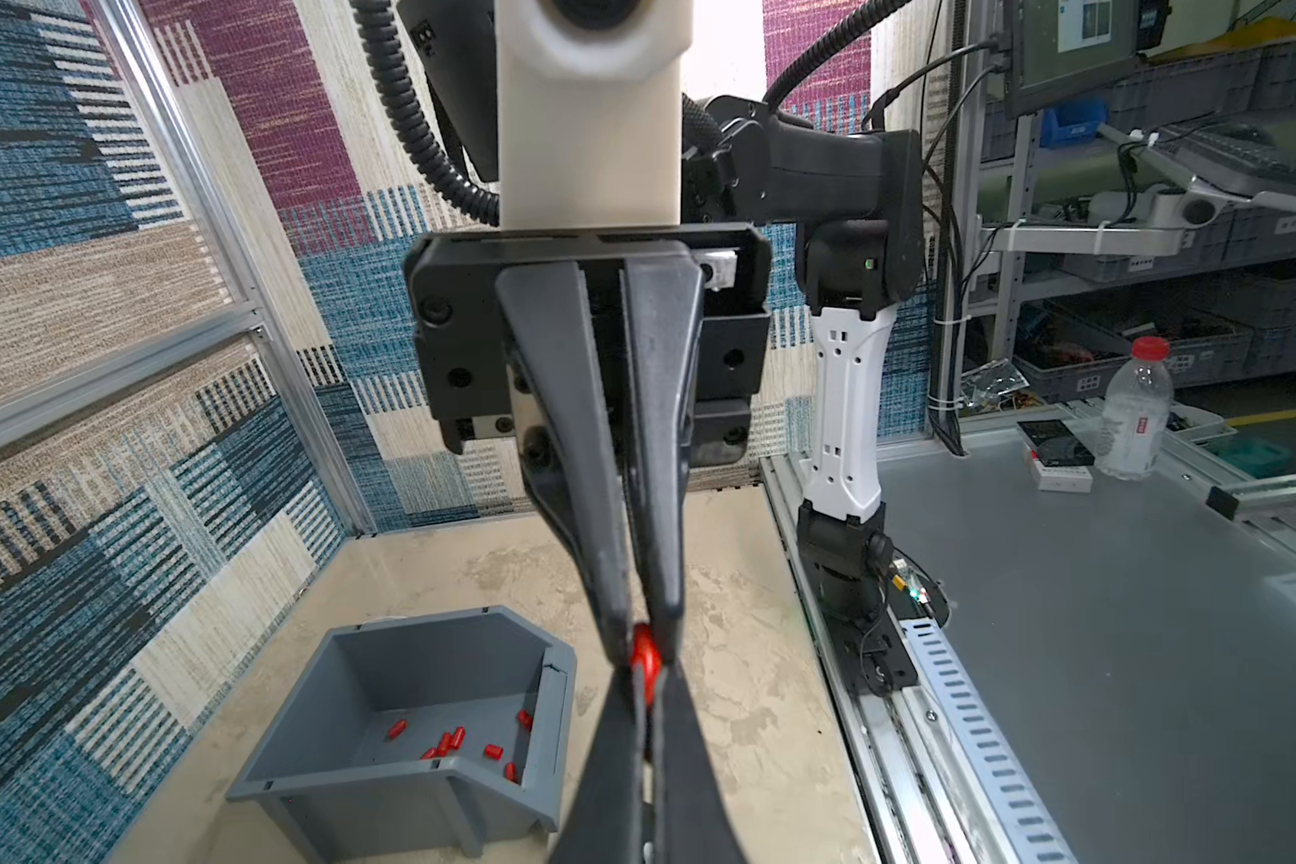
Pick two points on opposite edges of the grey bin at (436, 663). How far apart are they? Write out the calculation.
True size ≈ 25.8 cm
Edge pixels: (260, 741), (569, 729)
Apparent size = √((569 - 260)² + (741 - 729)²) = 309 px
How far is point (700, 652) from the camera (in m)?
0.569
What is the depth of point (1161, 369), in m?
0.630
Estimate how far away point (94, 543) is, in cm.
54.4
